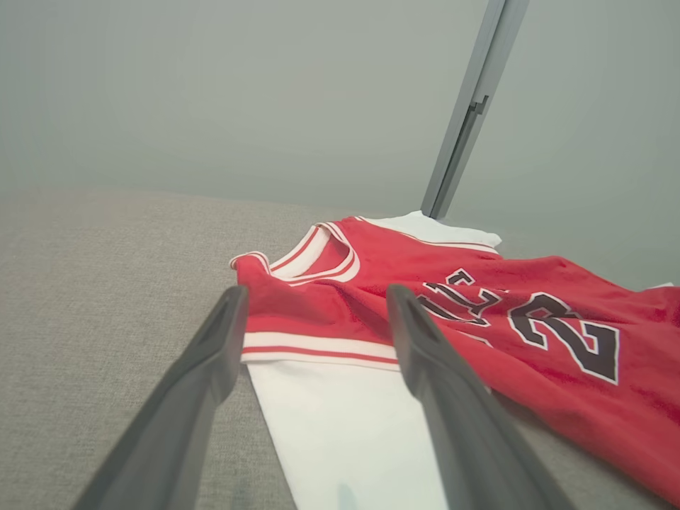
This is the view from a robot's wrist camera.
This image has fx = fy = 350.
Q1. I want to know how far the sleeve at <331, 417> is from the camera.
Options: 19.0 cm | 9.3 cm
A1. 19.0 cm

Q2. From the camera, how far is point <55, 237>?
Options: 28.9 cm | 62.2 cm
A2. 28.9 cm

Q3. whats closer to the camera point <47, 118> or point <8, 316>
Options: point <8, 316> | point <47, 118>
A3. point <8, 316>

